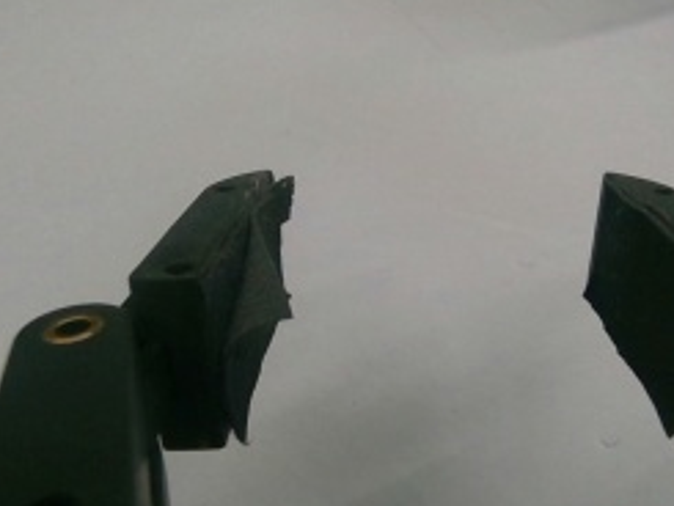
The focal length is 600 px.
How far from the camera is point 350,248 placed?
174 mm

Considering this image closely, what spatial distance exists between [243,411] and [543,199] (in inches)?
4.99

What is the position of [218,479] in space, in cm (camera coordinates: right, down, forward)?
(-2.6, 5.0, 13.6)

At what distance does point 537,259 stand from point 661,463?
0.205ft

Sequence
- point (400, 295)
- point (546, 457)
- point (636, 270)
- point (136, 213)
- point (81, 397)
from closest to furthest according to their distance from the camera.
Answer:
point (81, 397) < point (636, 270) < point (546, 457) < point (400, 295) < point (136, 213)

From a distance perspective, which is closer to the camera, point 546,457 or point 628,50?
point 546,457

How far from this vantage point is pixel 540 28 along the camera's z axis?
24.2cm

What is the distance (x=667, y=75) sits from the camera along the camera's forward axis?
8.59 inches

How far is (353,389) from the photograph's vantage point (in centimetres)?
14.7

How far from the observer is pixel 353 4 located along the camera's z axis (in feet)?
0.856

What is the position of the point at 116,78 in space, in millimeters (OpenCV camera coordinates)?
(-82, -66, 235)

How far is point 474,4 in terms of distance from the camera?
0.257 metres

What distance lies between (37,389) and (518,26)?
0.774 feet

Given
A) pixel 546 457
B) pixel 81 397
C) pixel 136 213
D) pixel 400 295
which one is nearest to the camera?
pixel 81 397

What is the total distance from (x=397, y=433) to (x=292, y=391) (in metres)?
0.027

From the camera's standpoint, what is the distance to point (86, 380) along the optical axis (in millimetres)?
68

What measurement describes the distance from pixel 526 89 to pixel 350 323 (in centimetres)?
12.0

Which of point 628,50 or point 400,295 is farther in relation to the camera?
point 628,50

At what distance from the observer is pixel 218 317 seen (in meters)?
0.082

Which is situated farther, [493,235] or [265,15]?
[265,15]

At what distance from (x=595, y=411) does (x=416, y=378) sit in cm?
4.4

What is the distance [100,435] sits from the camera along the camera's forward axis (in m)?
0.060

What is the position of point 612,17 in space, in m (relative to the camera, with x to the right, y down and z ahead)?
(0.119, -0.102, 0.245)
